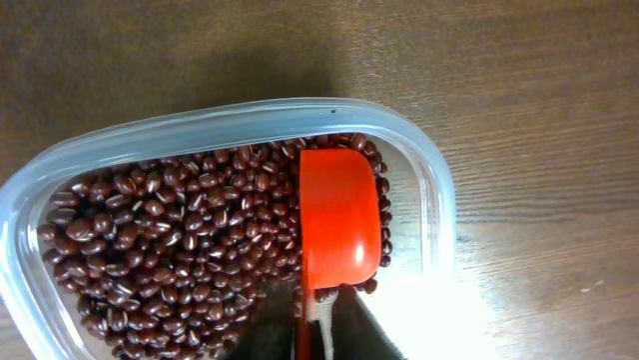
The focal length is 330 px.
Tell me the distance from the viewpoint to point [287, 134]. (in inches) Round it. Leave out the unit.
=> 4
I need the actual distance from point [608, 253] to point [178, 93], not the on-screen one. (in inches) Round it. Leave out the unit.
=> 12
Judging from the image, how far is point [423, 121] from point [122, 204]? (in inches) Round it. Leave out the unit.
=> 6
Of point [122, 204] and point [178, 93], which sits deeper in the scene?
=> point [178, 93]
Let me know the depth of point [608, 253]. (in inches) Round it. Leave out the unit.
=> 9
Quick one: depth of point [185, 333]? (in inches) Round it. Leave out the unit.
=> 6
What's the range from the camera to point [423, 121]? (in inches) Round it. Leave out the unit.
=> 7
